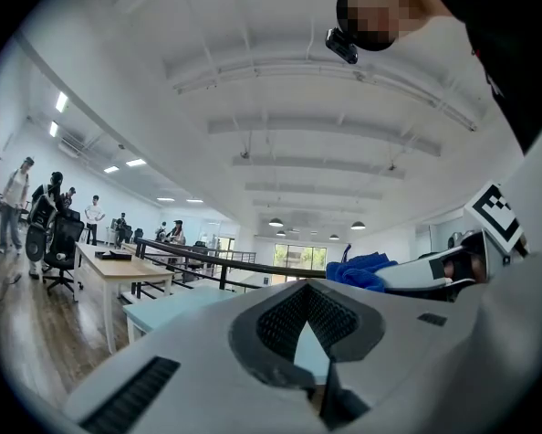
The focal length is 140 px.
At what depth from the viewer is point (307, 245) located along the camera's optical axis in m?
6.964

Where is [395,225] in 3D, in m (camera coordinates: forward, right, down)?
(3.924, 4.550, 0.336)

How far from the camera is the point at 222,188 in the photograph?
13.509 ft

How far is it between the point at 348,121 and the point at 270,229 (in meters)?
6.091

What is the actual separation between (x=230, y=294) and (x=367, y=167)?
15.660ft

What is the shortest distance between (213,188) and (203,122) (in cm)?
172.4

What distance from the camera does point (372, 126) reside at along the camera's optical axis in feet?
7.269

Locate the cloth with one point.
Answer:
[358,270]

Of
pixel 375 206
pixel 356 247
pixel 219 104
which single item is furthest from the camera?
pixel 356 247

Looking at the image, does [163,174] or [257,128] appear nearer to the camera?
[163,174]

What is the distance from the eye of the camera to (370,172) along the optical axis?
357.0 centimetres

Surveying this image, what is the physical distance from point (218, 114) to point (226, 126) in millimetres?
327

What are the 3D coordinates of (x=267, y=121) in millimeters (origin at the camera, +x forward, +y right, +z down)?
(2588, -77, -2095)

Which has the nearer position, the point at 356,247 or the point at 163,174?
the point at 163,174

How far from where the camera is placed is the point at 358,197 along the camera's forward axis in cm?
489.9

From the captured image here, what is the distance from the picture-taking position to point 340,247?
21.664 feet

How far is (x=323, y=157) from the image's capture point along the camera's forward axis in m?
3.645

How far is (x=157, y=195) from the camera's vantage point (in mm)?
4951
